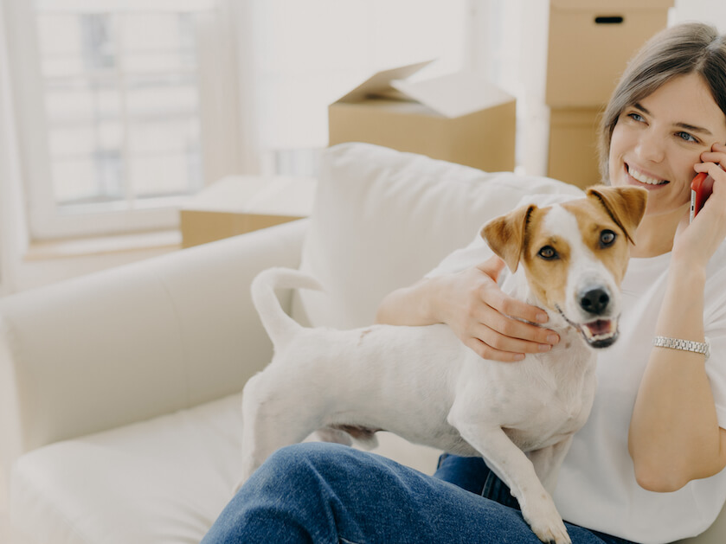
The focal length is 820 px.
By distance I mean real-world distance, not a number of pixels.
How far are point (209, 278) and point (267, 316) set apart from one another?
53 cm

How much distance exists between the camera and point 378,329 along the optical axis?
4.33 feet

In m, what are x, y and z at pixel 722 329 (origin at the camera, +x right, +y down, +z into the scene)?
(0.50, 0.08, 1.13)

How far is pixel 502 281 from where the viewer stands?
134 cm

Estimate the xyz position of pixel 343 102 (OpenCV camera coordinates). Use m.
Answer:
(-0.05, -0.46, 2.22)

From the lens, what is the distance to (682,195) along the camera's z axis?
4.02 ft

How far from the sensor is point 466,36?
3.68 metres

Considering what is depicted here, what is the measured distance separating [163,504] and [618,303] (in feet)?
2.92

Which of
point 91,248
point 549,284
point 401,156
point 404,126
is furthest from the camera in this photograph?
point 91,248

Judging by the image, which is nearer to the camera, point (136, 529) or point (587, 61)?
point (136, 529)

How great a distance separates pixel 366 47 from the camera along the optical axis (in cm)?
354

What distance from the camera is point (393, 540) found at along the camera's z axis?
1.02 m

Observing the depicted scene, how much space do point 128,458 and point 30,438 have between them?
21 centimetres

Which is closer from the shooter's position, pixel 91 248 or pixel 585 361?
pixel 585 361

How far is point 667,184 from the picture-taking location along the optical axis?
122 centimetres

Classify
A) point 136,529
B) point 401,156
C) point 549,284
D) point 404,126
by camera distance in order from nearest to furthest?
point 549,284 < point 136,529 < point 401,156 < point 404,126

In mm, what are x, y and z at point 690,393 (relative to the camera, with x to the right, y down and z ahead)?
(431, 161, 1075)

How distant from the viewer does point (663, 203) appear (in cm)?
124

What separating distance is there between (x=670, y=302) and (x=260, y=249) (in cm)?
108

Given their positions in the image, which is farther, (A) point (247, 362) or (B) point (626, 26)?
(B) point (626, 26)

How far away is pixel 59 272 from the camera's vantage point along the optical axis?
343cm

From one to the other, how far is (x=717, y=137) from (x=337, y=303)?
33.1 inches

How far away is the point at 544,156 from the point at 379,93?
1.76 feet
